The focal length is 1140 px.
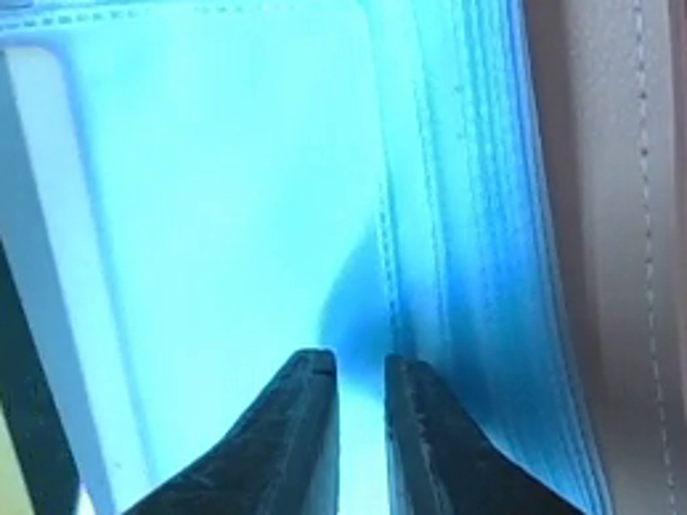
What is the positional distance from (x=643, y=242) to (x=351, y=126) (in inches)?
1.43

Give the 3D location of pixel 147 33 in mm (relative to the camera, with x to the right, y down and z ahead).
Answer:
(-25, -29, 146)

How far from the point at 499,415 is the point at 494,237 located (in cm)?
2.3

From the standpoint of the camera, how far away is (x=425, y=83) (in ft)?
0.413

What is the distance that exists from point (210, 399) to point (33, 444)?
0.030 metres

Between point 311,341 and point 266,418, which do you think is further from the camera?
point 311,341

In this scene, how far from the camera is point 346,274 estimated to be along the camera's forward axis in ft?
0.467

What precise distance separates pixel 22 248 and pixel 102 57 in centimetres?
3.0

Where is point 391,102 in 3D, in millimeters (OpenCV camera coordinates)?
(6, -18, 129)

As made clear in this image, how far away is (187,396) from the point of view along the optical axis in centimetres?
16.6

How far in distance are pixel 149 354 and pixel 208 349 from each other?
1.1cm

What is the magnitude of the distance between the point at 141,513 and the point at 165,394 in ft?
0.254

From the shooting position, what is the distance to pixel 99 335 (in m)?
0.170

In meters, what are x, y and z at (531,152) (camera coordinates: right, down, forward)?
(0.020, -0.011, 0.120)

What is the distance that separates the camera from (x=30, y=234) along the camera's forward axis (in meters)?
0.163

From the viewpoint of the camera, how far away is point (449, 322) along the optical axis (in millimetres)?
136

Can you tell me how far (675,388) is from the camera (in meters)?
0.126

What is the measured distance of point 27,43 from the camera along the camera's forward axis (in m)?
0.158

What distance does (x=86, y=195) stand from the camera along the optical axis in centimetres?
16.2
